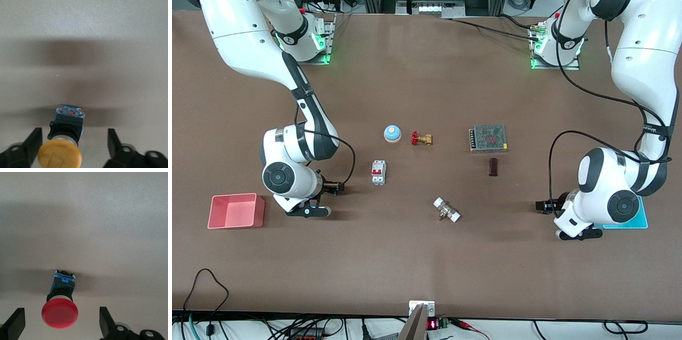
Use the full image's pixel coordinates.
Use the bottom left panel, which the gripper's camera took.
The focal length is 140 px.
The distance from the fingertips to the red button at [60, 314] is 0.024 m.
